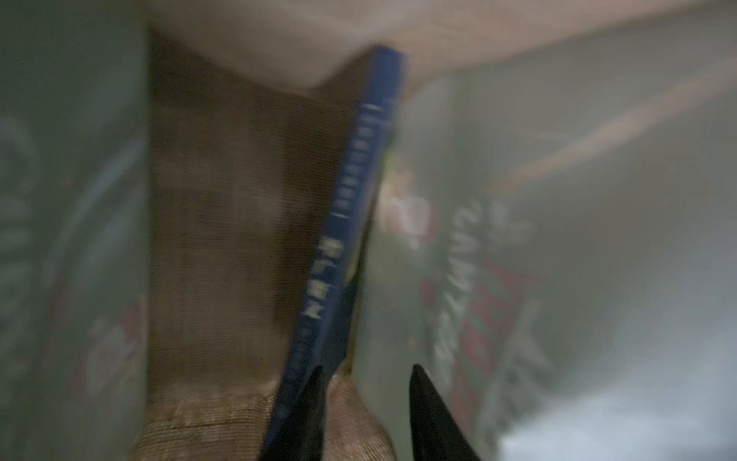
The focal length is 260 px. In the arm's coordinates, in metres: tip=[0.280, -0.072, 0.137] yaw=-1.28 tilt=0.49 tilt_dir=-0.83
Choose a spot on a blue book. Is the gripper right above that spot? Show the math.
Blue book: at (344, 242)
Spot straight below the gripper: (299, 260)
Offset right in the image ≈ -0.007 m, after correcting for the viewing angle (in raw pixels, the point is right of the landing spot)
Offset up in the image ≈ 0.048 m
Image right, in the arm's axes = (cos(yaw), sin(yaw)) = (cos(-1.28), sin(-1.28)) = (0.287, -0.958)
Image up, in the arm's axes = (-sin(yaw), cos(yaw)) = (0.958, 0.287)
Move = offset right × image right + offset up × image up = -0.007 × (0.287, -0.958) + 0.048 × (0.958, 0.287) = (0.044, 0.020) m
Target = tip + move = (0.280, -0.072) + (0.044, 0.020) = (0.324, -0.052) m
Distance to move = √(0.044² + 0.020²) = 0.048 m
Lined up (within 0.02 m)? 0.048 ≥ 0.02, so no
